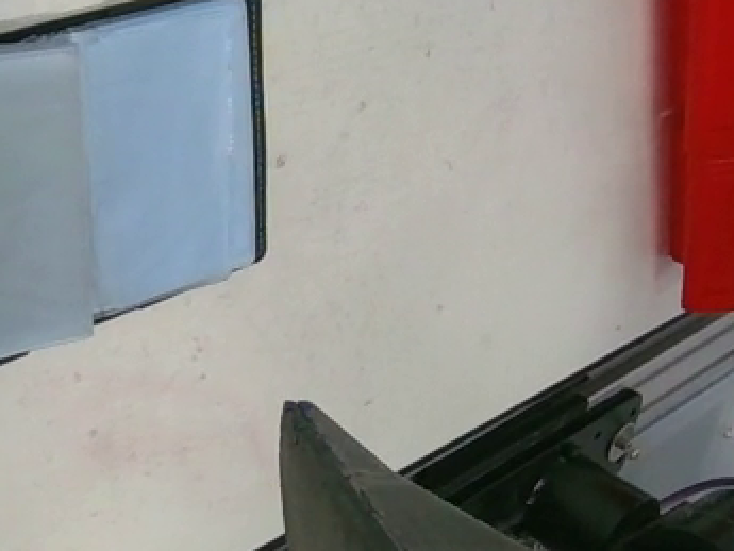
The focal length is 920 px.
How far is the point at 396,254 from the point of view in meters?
0.422

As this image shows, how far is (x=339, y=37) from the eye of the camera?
34.7 centimetres

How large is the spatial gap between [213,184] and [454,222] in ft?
0.522

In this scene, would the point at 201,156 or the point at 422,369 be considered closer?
the point at 201,156

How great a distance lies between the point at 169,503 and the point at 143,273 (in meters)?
0.119

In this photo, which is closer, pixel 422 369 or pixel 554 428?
pixel 422 369

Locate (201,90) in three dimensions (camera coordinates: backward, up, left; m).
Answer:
(-0.296, 0.060, 0.054)

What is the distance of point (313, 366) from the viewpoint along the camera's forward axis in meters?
0.411

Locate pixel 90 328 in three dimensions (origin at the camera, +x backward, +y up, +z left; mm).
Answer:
(-293, -17, 91)

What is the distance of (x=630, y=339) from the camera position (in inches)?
25.17

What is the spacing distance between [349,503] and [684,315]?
0.628 metres

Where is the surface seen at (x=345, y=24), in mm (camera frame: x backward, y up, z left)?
(-347, 92, 9)

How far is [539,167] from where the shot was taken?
478mm

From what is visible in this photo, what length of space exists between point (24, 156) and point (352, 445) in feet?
0.586

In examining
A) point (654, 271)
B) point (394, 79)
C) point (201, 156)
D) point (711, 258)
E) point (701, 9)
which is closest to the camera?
point (201, 156)

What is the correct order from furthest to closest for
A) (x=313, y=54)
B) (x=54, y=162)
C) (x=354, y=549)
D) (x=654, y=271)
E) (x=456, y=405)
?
(x=654, y=271) > (x=456, y=405) > (x=313, y=54) > (x=54, y=162) > (x=354, y=549)

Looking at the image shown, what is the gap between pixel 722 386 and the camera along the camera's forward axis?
799 mm

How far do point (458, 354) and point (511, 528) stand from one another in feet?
0.552

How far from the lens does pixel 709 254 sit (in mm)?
576

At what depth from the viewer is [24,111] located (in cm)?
25.2

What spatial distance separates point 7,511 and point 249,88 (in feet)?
0.570

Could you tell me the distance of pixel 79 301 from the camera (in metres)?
0.287
